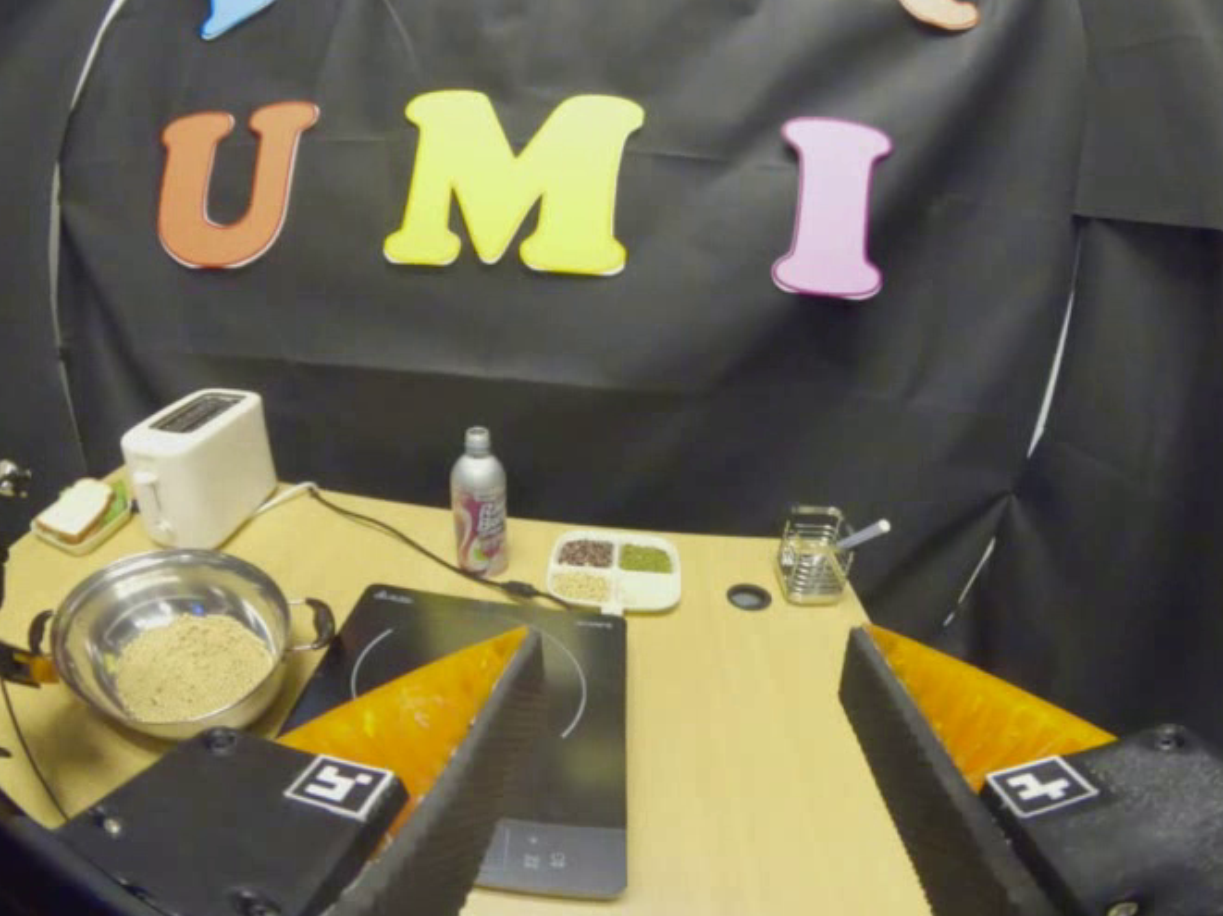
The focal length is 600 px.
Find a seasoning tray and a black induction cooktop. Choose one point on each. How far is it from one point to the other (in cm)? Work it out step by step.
Seasoning tray: at (644, 589), depth ≈ 66.0 cm
Black induction cooktop: at (554, 854), depth ≈ 28.1 cm
Difference in the image plane ≈ 10.7 cm
Depth difference = 66.0 − 28.1 = 37.9 cm
Total distance = √(difference in the image plane² + depth difference²) = √(10.7² + 37.9²) = 39.4 cm
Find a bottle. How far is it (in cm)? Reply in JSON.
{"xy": [480, 478], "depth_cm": 62.5}
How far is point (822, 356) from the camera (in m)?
0.86
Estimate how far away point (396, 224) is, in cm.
75.7
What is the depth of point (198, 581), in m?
0.43
